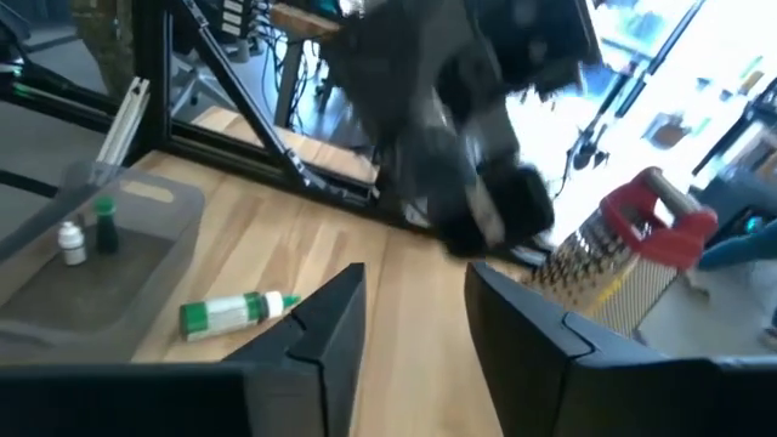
<question>From fingertips to the small dark bottle located at (103, 204), what's the distance in m? Roughly is fine. Digits only.</question>
<answer>0.42</answer>
